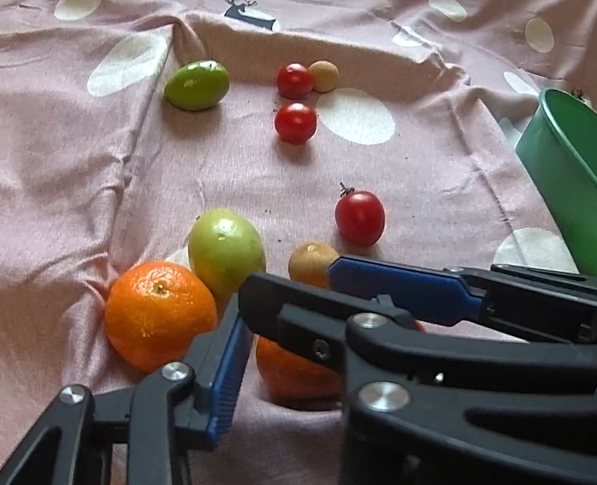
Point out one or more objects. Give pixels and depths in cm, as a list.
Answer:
- pink dotted cloth [24,160]: 17.1 cm
- tan fruit [325,75]: 26.1 cm
- green fruit [196,84]: 21.2 cm
- green bowl [590,183]: 16.9 cm

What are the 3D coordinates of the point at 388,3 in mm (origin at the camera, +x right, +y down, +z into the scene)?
(121, -327, 397)

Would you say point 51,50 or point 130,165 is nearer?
point 130,165

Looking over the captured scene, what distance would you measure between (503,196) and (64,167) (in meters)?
0.281

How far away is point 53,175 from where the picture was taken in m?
0.160

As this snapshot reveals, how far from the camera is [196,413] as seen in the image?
0.071 meters

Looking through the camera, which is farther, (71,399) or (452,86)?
(452,86)

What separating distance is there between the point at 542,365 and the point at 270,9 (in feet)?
1.349

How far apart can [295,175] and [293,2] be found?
28.5 centimetres

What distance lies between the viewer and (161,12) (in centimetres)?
24.5

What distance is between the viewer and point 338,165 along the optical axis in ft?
0.758

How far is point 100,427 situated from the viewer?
2.56 inches

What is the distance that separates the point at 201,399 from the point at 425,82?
315 mm

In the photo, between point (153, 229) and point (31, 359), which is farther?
point (153, 229)

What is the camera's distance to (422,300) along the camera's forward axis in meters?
0.114

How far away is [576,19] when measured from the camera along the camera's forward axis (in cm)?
41.0

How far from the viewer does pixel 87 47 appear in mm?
222

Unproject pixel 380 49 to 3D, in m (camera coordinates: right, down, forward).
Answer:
(0.071, -0.171, 0.277)
